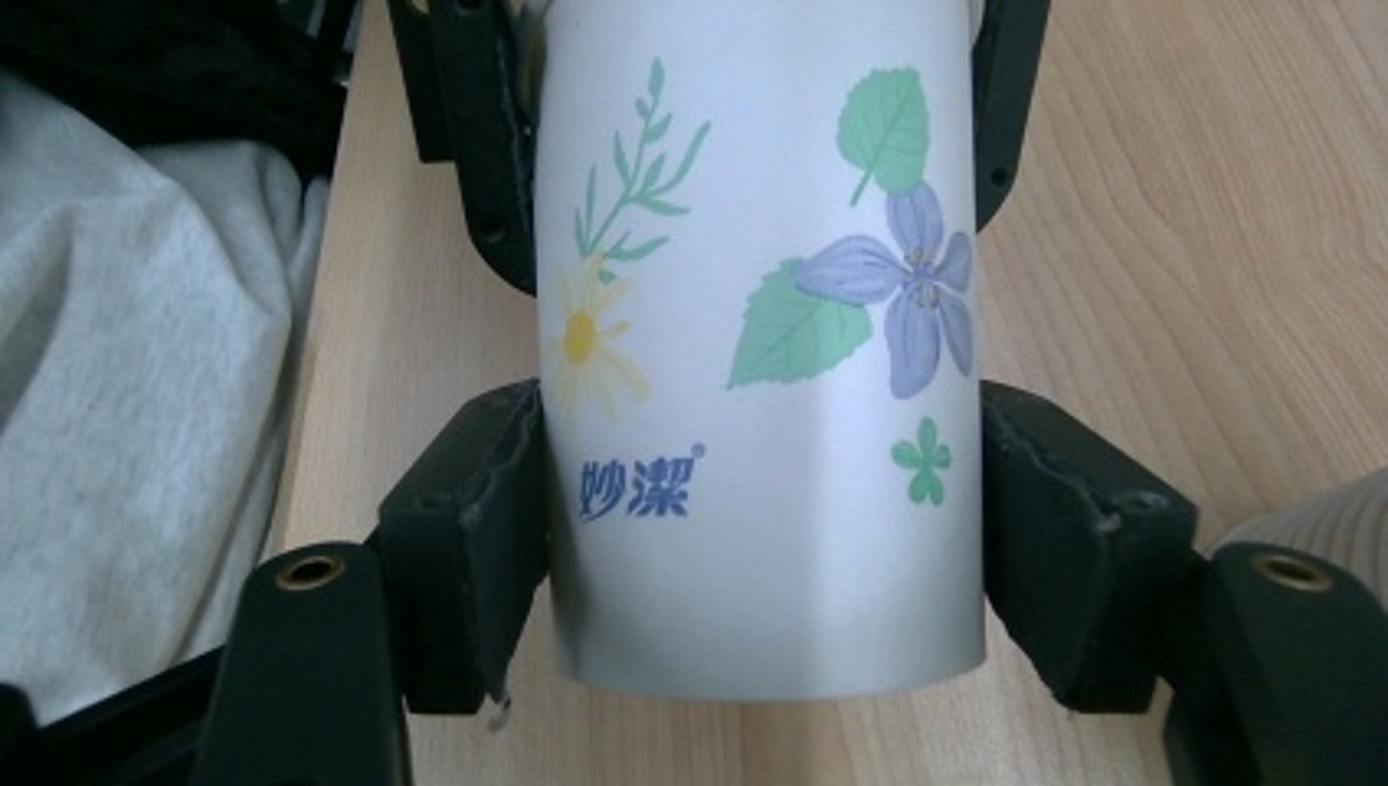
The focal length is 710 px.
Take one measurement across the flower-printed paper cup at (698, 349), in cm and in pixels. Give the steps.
Actual size ≈ 4.7 cm
Endpoints: (540, 352), (975, 344)
Apparent size = √((975 − 540)² + (352 − 344)²) = 435 px
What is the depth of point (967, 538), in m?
0.076
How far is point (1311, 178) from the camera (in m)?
0.211
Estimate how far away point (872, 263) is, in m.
0.067
